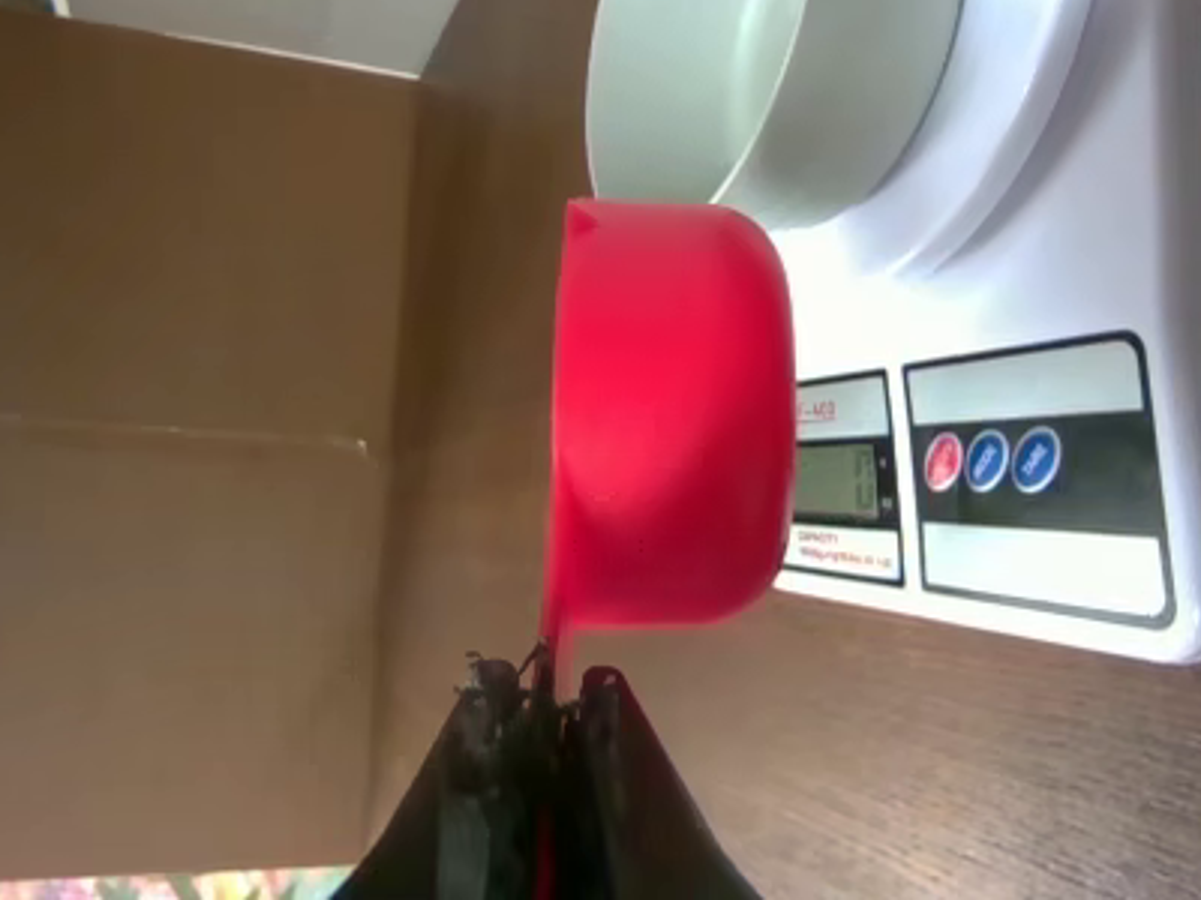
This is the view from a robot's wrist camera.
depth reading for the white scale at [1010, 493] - 21.3 cm
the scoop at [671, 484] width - 2.7 cm
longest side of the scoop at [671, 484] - 5.0 cm
